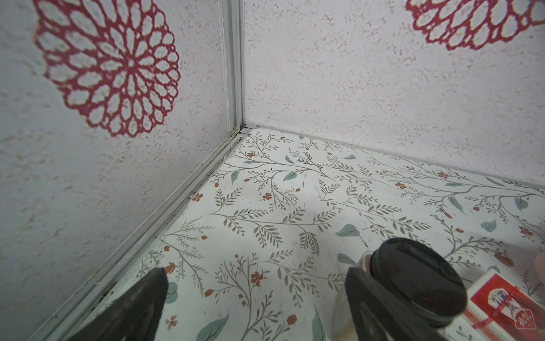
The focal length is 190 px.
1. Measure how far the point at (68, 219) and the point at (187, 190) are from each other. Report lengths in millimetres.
144
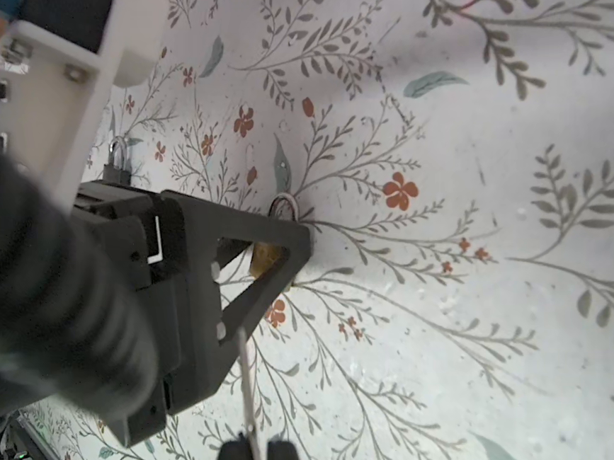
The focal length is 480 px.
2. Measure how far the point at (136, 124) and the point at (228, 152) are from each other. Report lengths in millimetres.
120
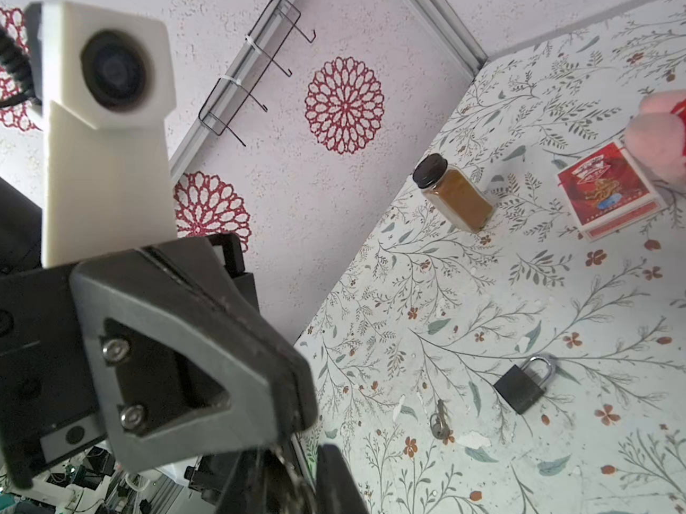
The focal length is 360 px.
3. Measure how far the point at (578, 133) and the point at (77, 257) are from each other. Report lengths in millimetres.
525
